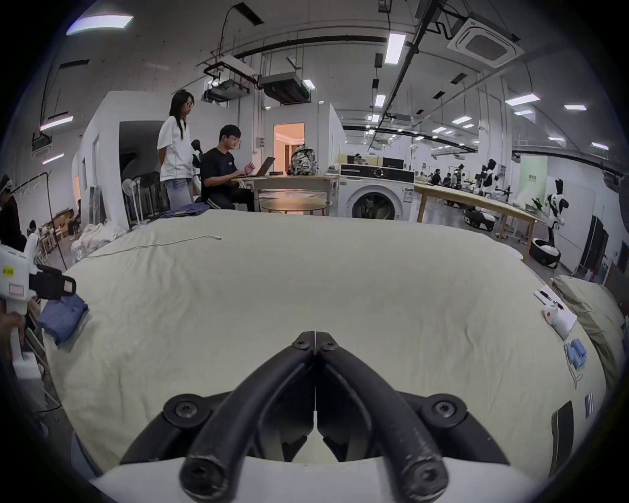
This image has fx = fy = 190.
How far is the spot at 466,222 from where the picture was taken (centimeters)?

The spot at 466,222 sits about 325.9 cm away.

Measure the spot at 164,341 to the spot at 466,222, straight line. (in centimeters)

Somewhere around 486.0 cm.

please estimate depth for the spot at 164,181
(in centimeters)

The camera is 122.5 cm from the spot at 164,181.

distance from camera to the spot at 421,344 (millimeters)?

Its depth is about 261 mm.

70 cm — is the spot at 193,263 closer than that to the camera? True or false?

True

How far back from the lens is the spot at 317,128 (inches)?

Somewhere near 209.6 in.

